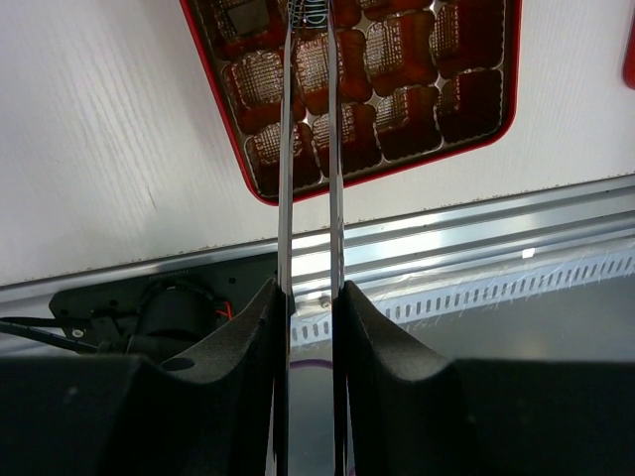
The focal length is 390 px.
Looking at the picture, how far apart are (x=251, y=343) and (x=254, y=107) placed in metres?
0.221

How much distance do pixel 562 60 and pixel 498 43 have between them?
104 millimetres

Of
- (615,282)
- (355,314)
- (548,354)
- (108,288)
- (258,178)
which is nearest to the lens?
(355,314)

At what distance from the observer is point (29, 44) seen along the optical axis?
0.765 feet

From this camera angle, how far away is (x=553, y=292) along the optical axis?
1.449 ft

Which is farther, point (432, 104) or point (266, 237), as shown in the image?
point (266, 237)

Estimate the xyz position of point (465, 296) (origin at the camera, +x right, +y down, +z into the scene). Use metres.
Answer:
(0.158, 0.060, 0.417)

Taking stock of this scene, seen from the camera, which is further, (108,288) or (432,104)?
(108,288)

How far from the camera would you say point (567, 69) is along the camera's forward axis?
0.307 meters

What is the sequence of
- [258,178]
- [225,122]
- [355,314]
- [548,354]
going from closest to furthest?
1. [355,314]
2. [225,122]
3. [258,178]
4. [548,354]

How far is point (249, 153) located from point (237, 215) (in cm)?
8.2

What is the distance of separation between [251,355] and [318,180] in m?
0.194

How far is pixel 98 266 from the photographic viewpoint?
31.8cm

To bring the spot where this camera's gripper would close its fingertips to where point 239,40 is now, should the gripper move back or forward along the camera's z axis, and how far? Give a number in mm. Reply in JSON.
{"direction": "forward", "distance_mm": 88}

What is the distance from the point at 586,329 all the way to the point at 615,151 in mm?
248

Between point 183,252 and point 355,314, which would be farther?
point 183,252

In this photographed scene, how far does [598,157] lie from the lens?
1.173 feet

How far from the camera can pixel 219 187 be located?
304 millimetres

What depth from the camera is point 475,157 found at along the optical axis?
0.333 meters

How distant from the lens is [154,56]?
249 millimetres

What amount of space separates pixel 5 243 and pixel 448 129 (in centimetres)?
34.3

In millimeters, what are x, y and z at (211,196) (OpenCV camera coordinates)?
(-84, -34, 306)

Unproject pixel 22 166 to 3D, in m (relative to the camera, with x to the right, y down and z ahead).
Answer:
(-0.206, -0.052, 0.267)

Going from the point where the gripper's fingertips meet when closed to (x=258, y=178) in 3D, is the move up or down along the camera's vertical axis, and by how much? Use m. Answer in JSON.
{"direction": "up", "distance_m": 0.059}

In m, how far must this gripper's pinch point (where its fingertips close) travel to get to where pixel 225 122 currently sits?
0.126

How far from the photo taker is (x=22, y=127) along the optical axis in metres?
0.255

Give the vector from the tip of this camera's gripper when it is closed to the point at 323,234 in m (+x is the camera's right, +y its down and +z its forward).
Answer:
(0.008, -0.023, 0.195)
